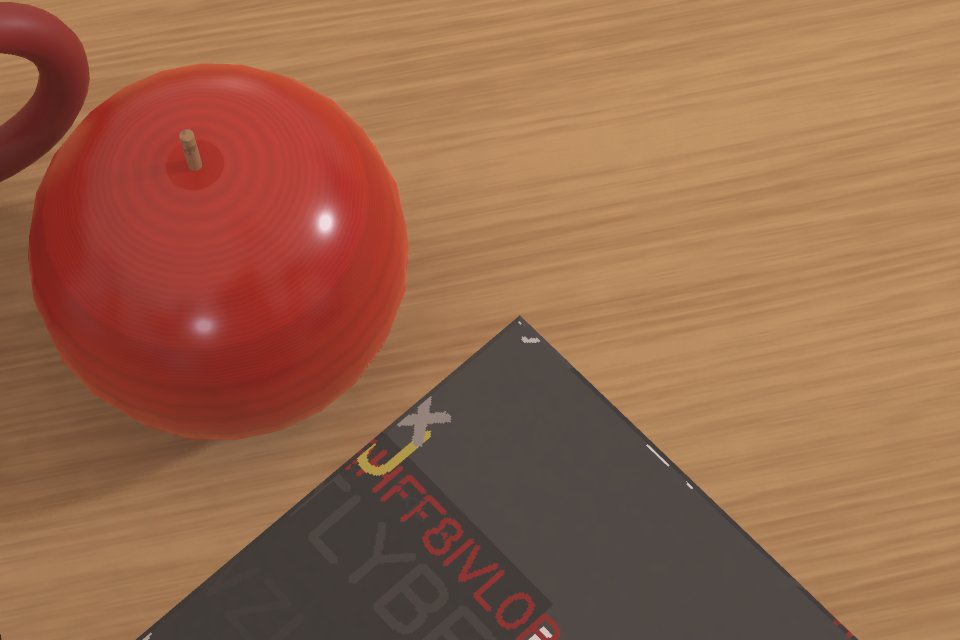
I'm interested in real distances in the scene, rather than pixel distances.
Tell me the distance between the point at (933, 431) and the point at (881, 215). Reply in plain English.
That's roughly 0.050 m.
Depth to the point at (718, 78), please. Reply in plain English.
0.450 m.
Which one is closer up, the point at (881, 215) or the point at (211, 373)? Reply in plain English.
The nearer one is the point at (211, 373).
